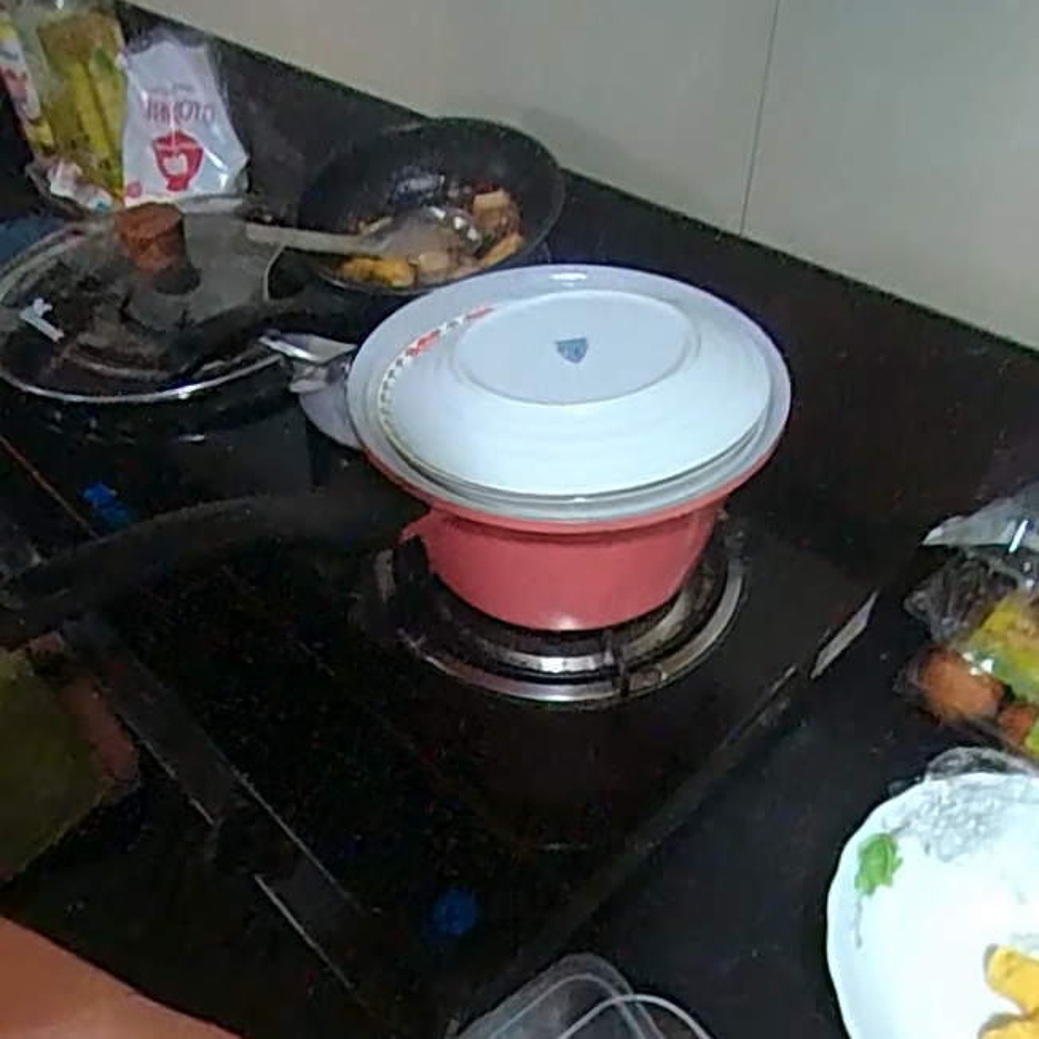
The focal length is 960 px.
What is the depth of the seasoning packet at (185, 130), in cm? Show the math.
Edge pixels: (172, 34), (172, 202)
Actual size: about 17.8 cm
Size in pixels = 202 - 34 = 168 px
Distance from the camera = focal length * actual size / size in pixels = 960 * 17.8 / 168 = 101.7 cm
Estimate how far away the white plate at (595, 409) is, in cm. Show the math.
Edge pixels: (346, 393), (791, 393)
Actual size: about 21.2 cm
Size in pixels = 791 - 346 = 445 px
Distance from the camera = focal length * actual size / size in pixels = 960 * 21.2 / 445 = 45.7 cm
